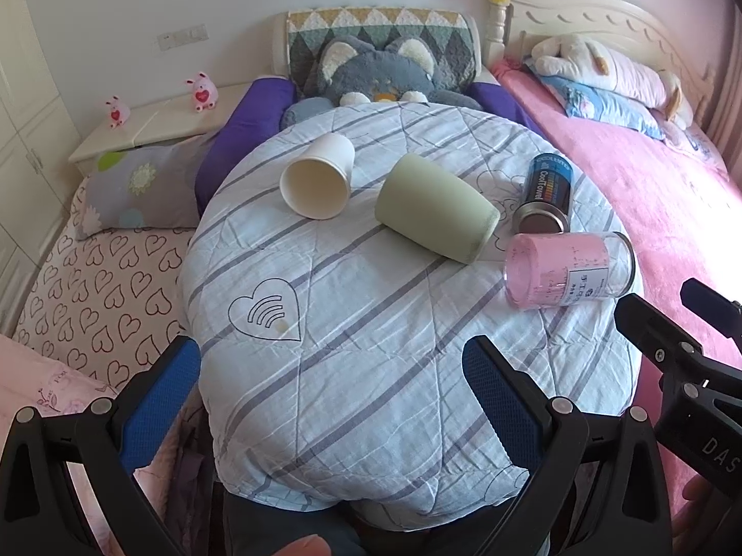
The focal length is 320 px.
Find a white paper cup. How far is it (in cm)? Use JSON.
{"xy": [319, 177], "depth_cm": 31.9}
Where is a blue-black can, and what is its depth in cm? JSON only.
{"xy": [545, 192], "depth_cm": 26.2}
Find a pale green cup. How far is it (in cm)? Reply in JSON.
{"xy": [437, 207], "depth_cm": 26.5}
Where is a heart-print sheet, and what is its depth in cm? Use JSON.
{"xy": [105, 290], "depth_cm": 83.8}
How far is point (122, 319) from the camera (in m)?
0.767
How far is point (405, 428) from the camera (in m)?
0.201
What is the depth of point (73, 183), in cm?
142.3
